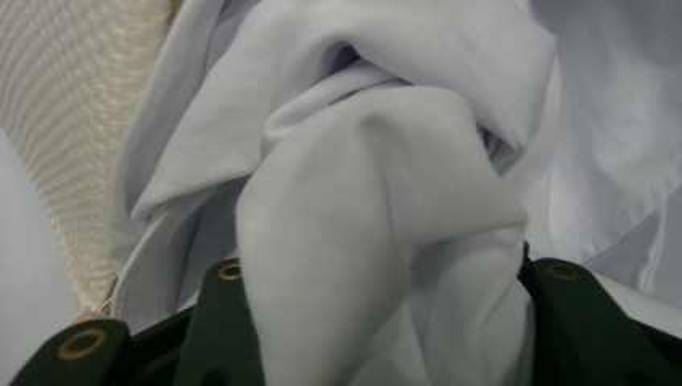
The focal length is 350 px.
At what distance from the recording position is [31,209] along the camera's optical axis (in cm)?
18.5

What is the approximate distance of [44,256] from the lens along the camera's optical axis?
173 millimetres

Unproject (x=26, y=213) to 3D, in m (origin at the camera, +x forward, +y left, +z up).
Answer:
(0.184, 0.167, -0.011)

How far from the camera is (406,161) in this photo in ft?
0.212

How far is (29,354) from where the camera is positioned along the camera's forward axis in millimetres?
152

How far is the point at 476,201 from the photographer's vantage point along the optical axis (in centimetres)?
6.5

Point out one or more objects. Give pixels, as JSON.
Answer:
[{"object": "garment", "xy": [378, 201]}]

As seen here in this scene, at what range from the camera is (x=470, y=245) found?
67mm

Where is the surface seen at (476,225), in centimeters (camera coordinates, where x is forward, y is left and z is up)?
(6.6, -2.5, -0.6)

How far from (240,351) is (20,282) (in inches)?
7.06

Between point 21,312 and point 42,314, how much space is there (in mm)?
10

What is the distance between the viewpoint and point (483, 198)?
6.5 centimetres

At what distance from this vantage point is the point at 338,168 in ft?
0.213
